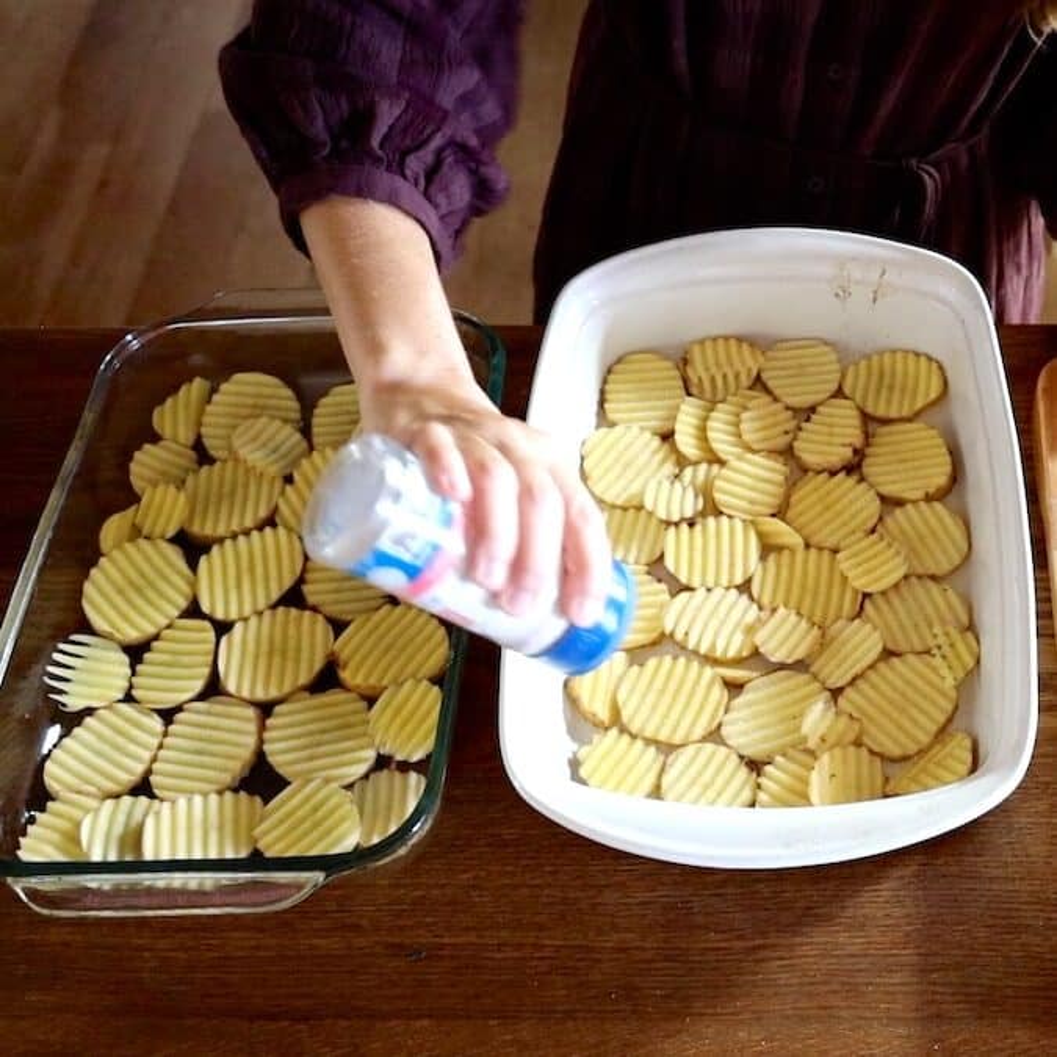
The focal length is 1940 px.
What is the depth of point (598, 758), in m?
0.996
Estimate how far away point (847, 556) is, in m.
1.061
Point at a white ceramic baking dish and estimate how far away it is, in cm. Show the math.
Location: (988, 492)
Opposite edges: (791, 863), (800, 234)
Size in pixels = √((800 - 791)² + (863 - 234)²) = 629 px
Actual size ≈ 34.7 cm
Depth = focal length · actual size / size in pixels = 1940 · 34.7 / 629 = 107.0 cm
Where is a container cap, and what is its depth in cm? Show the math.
Location: (600, 633)
Opposite edges: (562, 670), (633, 580)
Size in pixels = √((633 - 562)² + (670 - 580)²) = 115 px
Actual size ≈ 5.0 cm
Depth = focal length · actual size / size in pixels = 1940 · 5.0 / 115 = 84.3 cm
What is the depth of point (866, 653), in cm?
102.2
